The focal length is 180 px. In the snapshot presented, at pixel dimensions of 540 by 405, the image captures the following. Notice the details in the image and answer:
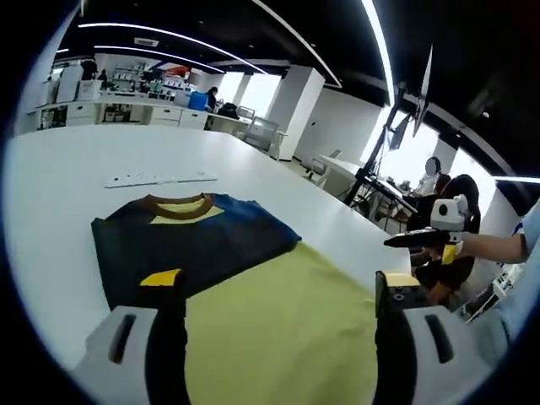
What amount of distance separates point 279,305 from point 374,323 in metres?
0.163

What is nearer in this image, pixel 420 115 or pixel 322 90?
pixel 420 115

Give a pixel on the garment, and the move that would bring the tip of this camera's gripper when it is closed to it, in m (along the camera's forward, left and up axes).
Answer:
(211, 287), offset (0.054, 0.076, -0.054)

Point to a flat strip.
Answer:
(160, 179)

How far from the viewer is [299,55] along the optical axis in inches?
123.57

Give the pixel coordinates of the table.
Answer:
(51,194)

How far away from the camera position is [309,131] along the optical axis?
4859 mm

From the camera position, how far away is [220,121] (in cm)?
253.3

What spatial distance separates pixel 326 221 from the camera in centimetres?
47.1

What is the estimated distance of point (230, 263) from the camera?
22.2 centimetres

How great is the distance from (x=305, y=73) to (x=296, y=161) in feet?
8.036

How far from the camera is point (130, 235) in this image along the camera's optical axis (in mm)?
173

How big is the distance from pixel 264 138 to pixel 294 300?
2778 mm

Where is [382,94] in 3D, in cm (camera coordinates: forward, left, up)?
(334.4, -261.5, 260.8)

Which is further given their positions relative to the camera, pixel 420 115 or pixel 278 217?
pixel 420 115

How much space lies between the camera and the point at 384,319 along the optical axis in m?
0.062

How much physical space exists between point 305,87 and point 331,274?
171.81 inches

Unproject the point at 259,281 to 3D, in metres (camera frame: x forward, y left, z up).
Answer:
(0.217, 0.025, -0.111)

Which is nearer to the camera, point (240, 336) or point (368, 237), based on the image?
point (240, 336)

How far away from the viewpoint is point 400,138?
119.6cm
